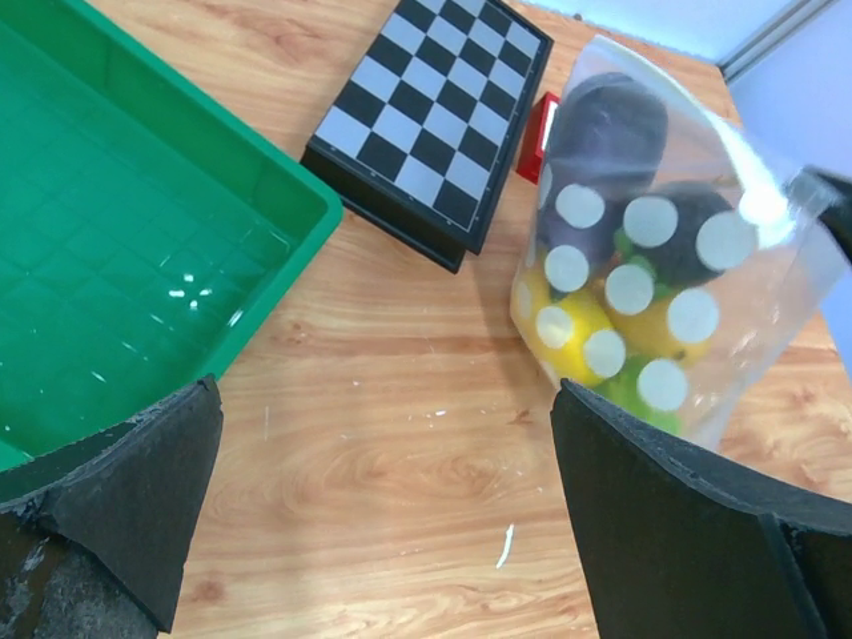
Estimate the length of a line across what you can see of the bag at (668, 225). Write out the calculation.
Actual size ≈ 17.6 cm
Edges: (564, 378), (736, 127)
Size in pixels = √((736 - 564)² + (378 - 127)²) = 304 px
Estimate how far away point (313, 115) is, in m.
0.488
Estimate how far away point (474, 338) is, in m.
0.474
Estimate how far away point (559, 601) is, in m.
0.419
